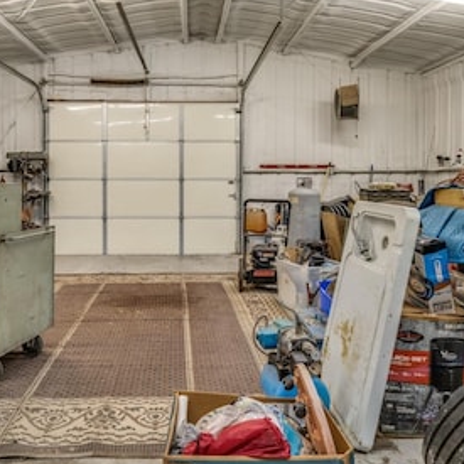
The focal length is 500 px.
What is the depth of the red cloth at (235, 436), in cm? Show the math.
Endpoints: (183, 449), (290, 454)
Actual span ≈ 37.9 cm
Span in the image = √((290 − 183)² + (454 − 449)²) = 107 px
Depth = focal length × actual span / span in the image = 500 × 37.9 / 107 = 177.1 cm
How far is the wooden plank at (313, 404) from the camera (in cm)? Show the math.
Endpoints: (303, 364), (325, 455)
Actual span ≈ 37.5 cm
Span in the image = √((325 − 303)² + (455 − 364)²) = 94 px
Depth = focal length × actual span / span in the image = 500 × 37.5 / 94 = 199.5 cm
